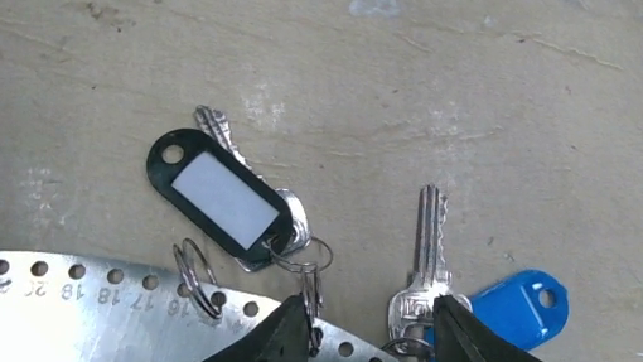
If the black-tagged key at pixel (236, 208) stays put and the blue tag at pixel (522, 307) is nudged so they touch, which way is the blue tag at pixel (522, 307) nudged, right or left, as the camera sees it?
=> Left.
Treated as a south-up map, would the black-tagged key at pixel (236, 208) lie to the north of the blue tag at pixel (522, 307)?
=> No.
As a shutter curtain closes across the frame starting from the right, which is hidden last, the black-tagged key at pixel (236, 208) or the blue tag at pixel (522, 307)?
=> The black-tagged key.
